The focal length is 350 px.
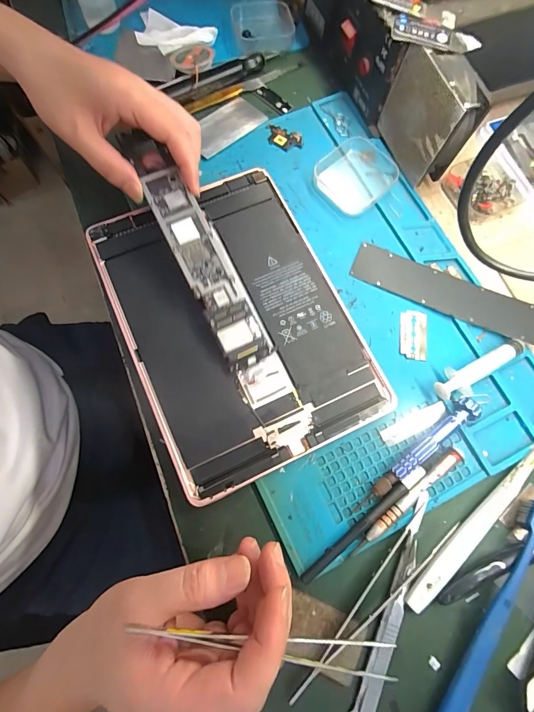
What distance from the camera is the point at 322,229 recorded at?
0.319 m

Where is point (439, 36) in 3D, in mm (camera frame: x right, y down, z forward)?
(130, -241, 264)

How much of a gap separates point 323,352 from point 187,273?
12.6cm

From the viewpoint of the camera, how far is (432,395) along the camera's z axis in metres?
0.282

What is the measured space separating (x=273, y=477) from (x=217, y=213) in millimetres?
232

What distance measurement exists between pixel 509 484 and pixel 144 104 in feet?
1.259

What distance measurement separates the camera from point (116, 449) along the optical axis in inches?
18.77

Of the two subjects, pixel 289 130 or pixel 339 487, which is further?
pixel 289 130

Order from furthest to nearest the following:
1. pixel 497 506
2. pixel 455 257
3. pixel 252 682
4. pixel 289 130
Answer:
pixel 289 130 → pixel 455 257 → pixel 497 506 → pixel 252 682

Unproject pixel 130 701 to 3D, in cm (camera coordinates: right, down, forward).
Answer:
(-6.4, 16.2, 16.5)

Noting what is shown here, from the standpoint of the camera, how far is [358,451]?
270mm

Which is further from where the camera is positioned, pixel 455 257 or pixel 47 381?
pixel 47 381

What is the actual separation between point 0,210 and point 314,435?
138.0 centimetres

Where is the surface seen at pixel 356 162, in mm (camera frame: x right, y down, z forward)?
(86, -186, 338)

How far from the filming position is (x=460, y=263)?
313 millimetres

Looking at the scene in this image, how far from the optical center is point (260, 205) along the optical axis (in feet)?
1.066

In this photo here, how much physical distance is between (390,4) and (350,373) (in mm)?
294

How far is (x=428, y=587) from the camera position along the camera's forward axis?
24.1 cm

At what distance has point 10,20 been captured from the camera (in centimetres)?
24.5

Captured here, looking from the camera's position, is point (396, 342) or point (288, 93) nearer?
point (396, 342)

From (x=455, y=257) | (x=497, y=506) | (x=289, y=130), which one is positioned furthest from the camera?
(x=289, y=130)

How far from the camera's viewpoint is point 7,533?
1.074ft

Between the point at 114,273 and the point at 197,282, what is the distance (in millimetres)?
79
